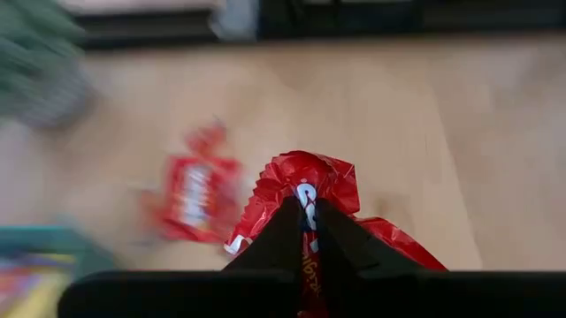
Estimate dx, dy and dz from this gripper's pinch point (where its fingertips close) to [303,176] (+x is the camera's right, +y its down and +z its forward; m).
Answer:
(-0.003, -0.013, 0.002)

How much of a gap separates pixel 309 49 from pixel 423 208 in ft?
0.723

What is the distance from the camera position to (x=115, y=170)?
28.9cm

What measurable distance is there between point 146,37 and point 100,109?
11.0cm

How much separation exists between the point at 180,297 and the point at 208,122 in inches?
11.26

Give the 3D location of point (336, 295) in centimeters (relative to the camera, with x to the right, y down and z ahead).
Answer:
(1.3, 3.4, 7.2)

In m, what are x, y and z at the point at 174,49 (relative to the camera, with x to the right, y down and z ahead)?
(-0.143, -0.144, 0.367)

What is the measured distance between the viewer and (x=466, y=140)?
0.266 m

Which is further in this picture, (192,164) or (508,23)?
(508,23)

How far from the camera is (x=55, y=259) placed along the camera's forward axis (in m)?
0.227

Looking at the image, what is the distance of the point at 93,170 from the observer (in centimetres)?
29.2

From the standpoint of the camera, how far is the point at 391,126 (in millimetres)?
281

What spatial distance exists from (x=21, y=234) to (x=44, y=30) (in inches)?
7.21

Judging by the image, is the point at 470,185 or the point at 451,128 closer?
the point at 470,185

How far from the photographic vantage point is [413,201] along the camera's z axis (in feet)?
0.798

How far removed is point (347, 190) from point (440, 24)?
31.4cm

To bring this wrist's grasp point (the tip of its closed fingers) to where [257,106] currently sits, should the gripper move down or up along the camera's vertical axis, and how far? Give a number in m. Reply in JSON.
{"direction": "up", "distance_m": 0.079}

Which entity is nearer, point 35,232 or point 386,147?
point 35,232

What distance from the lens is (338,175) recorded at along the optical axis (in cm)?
11.4

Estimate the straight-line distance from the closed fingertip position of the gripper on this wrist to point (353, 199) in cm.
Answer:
1.8

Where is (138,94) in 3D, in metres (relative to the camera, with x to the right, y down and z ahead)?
(-0.174, -0.080, 0.337)

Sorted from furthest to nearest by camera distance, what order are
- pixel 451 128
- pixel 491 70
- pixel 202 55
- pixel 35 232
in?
pixel 202 55 → pixel 491 70 → pixel 451 128 → pixel 35 232

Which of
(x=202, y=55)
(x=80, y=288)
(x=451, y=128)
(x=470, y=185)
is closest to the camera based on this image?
(x=80, y=288)

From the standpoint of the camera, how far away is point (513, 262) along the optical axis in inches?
8.40

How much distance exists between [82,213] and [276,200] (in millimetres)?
248

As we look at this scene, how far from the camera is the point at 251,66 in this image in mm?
339

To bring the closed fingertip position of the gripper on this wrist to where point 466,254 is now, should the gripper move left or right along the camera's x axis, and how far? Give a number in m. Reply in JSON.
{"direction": "right", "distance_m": 0.130}
